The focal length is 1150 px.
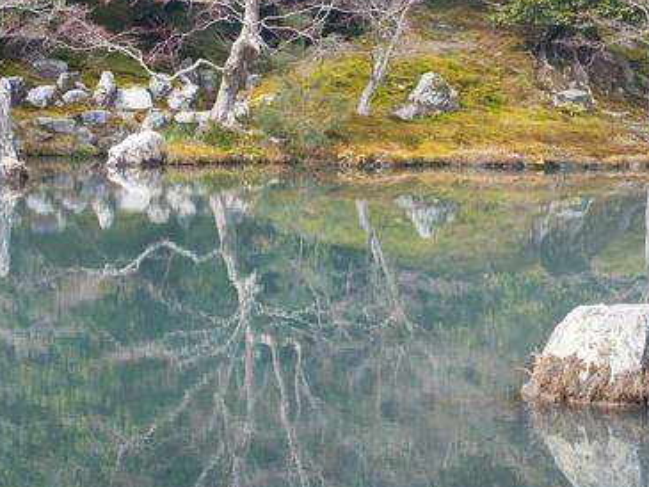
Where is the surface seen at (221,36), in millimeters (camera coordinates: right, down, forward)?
(-3357, -6760, 37415)

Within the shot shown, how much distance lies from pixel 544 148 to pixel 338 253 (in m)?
13.8

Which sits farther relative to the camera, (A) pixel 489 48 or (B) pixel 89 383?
(A) pixel 489 48

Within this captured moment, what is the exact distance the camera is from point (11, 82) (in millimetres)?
31719

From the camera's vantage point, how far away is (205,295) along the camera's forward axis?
15.5 metres

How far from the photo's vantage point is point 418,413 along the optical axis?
34.2 feet

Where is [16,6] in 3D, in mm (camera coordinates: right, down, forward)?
(-8212, -6356, 30898)

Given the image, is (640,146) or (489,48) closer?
(640,146)

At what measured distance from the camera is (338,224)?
68.6 ft

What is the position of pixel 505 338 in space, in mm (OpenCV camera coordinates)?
(2058, 1075, 13038)

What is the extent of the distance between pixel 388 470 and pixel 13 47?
92.9ft

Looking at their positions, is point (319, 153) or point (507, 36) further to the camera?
point (507, 36)

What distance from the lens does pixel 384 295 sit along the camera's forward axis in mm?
15555

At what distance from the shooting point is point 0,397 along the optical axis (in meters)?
11.0

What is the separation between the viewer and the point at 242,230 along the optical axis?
20306 mm

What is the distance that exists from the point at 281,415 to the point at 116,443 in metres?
1.57

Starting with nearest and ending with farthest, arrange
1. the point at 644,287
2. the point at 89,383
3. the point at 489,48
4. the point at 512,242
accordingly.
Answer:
the point at 89,383 < the point at 644,287 < the point at 512,242 < the point at 489,48

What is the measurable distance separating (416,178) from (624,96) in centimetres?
1124

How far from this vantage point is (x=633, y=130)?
107ft

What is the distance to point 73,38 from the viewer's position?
101 ft

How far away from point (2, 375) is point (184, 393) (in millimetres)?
1965

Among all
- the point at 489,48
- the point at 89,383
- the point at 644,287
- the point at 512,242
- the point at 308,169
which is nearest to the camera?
the point at 89,383

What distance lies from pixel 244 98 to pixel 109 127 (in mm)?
3760
